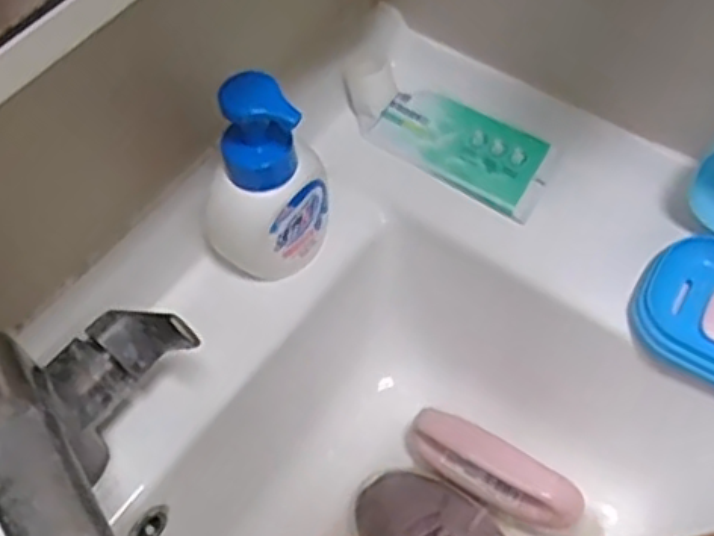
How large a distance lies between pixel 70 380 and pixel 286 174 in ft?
0.584

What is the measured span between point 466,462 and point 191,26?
0.361 metres

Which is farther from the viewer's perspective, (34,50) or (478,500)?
(478,500)

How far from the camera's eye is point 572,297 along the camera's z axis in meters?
0.597

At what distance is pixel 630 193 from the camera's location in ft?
2.026

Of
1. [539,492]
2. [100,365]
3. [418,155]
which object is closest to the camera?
[100,365]

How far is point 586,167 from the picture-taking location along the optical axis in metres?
0.623

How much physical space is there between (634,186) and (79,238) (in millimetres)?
386

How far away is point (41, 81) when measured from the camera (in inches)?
21.06

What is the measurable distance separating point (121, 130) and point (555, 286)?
1.017ft

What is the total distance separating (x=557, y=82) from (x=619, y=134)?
5.16 inches

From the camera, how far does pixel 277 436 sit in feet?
2.179

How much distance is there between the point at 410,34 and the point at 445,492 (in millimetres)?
357

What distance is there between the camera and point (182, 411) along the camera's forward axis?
22.87 inches

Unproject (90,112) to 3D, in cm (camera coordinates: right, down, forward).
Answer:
(-16.9, -9.8, 54.9)

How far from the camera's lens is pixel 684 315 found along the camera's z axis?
560 mm

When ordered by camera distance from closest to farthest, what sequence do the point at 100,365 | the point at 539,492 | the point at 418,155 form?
the point at 100,365
the point at 539,492
the point at 418,155

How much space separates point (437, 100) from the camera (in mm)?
658

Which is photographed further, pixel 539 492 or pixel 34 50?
pixel 539 492

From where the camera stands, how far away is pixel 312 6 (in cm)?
67.8

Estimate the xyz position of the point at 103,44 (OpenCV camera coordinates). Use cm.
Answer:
(-15.6, -13.8, 53.4)

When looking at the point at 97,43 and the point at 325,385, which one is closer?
the point at 97,43

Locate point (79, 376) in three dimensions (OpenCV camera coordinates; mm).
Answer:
(-157, 61, 501)
